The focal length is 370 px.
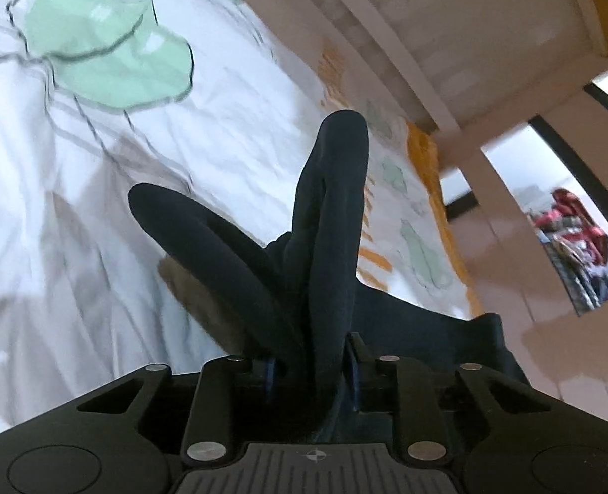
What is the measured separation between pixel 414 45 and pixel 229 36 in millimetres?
798

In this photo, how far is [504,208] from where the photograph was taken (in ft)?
3.288

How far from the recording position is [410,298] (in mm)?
532

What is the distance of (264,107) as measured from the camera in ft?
1.620

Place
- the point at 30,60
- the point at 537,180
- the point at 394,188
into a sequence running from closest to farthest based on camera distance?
the point at 30,60, the point at 394,188, the point at 537,180

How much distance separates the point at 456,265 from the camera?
84.3cm

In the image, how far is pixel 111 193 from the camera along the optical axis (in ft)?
0.736

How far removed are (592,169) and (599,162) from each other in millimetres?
38

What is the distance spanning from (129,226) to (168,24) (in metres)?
0.333

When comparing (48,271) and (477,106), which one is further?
(477,106)

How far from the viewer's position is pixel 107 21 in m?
0.305

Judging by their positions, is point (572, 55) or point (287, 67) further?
point (572, 55)

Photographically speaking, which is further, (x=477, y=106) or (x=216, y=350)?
(x=477, y=106)

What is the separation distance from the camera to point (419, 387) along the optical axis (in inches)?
3.21

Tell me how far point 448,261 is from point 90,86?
30.12 inches

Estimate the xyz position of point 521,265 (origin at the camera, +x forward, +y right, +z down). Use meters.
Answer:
(0.881, 0.586, 0.047)

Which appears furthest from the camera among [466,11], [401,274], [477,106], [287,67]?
[477,106]

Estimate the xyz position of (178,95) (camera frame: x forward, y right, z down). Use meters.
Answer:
(0.348, -0.131, -0.158)

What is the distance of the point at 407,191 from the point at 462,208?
330mm

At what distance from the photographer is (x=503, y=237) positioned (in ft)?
3.159

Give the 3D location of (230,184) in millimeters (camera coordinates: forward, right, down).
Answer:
(352, -71, -61)

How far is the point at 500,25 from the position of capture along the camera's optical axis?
38.26 inches
